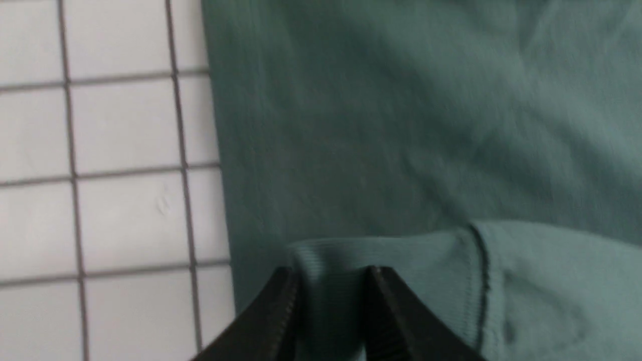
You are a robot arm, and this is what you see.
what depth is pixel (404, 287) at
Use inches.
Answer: About 4.0 in from the camera.
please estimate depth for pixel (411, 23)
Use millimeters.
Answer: Estimated at 213 mm.
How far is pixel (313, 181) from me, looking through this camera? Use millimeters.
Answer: Pixel (313, 181) sits about 206 mm away.
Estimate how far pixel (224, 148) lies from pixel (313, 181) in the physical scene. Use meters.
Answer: roughly 0.044 m
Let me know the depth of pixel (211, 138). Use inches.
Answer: About 8.2 in from the camera.
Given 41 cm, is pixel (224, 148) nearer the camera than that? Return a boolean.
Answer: True
